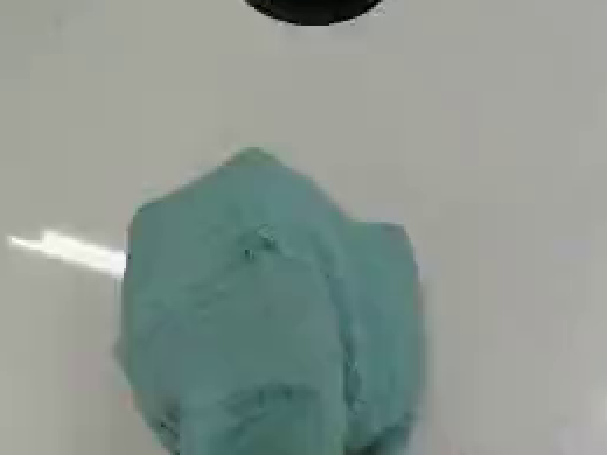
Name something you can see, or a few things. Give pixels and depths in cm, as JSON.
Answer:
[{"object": "green towel", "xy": [267, 292], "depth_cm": 14.2}]

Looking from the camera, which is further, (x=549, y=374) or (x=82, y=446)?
(x=549, y=374)

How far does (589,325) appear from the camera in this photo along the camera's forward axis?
22.1 cm

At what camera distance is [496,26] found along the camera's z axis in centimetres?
30.4

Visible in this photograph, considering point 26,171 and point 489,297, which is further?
point 26,171

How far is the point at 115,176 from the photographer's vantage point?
0.834 feet

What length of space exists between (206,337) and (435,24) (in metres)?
0.23

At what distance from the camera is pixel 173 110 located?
0.28 metres

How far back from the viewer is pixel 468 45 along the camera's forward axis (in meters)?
0.30

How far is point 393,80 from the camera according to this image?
28.6cm

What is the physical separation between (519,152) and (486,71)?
1.84 inches

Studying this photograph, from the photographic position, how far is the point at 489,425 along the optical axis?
198mm

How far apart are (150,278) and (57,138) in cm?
14.2

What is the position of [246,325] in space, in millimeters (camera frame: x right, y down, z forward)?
(-14, 24, 135)

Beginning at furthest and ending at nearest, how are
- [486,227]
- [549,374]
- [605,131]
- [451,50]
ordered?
[451,50], [605,131], [486,227], [549,374]

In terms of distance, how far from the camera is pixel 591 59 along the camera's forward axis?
0.29m

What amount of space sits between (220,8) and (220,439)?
246mm

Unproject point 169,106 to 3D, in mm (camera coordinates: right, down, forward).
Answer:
(-63, -53, 276)
